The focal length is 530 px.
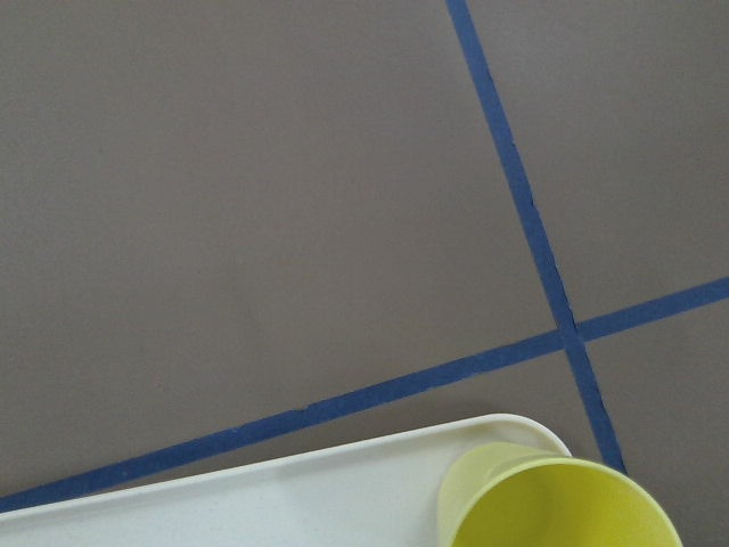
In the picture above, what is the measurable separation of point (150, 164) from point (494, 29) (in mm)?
188

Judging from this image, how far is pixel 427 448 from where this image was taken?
242mm

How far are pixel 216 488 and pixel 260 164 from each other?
155 millimetres

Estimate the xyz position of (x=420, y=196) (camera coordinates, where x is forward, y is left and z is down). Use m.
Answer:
(0.262, -0.028, -0.040)

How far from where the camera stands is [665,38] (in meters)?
0.271

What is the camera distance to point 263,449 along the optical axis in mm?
247

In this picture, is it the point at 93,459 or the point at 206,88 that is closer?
the point at 93,459

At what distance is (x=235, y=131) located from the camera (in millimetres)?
266

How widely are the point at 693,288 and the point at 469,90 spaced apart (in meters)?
0.146

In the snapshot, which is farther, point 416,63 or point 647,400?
point 416,63

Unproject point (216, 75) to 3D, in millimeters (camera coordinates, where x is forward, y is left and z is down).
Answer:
(270, 75, -102)

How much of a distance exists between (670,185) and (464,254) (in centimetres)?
10.9

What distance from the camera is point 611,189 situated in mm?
262

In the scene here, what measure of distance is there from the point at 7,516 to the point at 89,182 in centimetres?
15.9

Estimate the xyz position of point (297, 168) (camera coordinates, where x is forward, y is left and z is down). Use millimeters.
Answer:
(264, 33, -54)

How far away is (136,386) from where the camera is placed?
25.1 cm

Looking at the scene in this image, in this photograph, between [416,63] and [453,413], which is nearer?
[453,413]

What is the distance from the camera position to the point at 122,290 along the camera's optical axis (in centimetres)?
25.7

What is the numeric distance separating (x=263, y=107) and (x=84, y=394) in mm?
164

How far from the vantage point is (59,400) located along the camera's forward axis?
25.1cm

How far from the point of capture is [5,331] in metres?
0.255
